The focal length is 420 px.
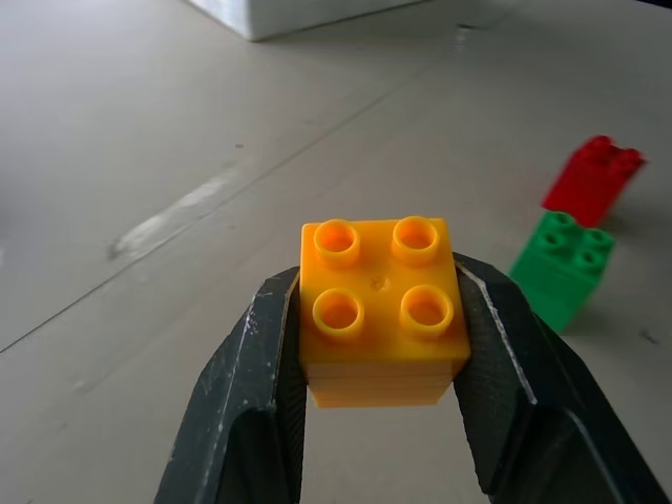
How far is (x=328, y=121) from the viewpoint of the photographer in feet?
0.94

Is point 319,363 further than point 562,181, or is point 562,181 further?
point 562,181

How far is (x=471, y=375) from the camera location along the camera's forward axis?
2.99 inches

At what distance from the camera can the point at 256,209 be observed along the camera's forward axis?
22.3 centimetres

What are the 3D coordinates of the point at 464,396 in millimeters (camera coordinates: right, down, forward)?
(25, 27, 79)

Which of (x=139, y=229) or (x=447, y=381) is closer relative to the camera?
(x=447, y=381)

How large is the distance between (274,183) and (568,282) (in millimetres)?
157

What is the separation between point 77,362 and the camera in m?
0.16

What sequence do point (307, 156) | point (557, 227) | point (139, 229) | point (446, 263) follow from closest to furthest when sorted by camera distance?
point (446, 263) → point (557, 227) → point (139, 229) → point (307, 156)

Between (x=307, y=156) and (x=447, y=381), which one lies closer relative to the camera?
(x=447, y=381)

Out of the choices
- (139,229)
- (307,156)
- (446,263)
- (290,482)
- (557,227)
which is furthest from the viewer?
(307,156)

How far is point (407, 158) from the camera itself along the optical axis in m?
0.26

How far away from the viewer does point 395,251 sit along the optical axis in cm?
8.7

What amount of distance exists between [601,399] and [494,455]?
0.71 inches

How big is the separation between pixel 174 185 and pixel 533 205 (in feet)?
0.66

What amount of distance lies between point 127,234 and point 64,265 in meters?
0.03

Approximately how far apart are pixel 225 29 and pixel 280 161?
0.21 m

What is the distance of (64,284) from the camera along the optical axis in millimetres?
183

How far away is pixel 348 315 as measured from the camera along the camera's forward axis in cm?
8.2

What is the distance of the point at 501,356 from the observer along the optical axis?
6.4cm

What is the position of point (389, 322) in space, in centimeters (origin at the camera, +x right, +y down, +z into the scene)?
(1.0, 1.3, 8.0)

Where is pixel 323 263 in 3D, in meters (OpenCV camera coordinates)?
(-0.003, 0.002, 0.087)
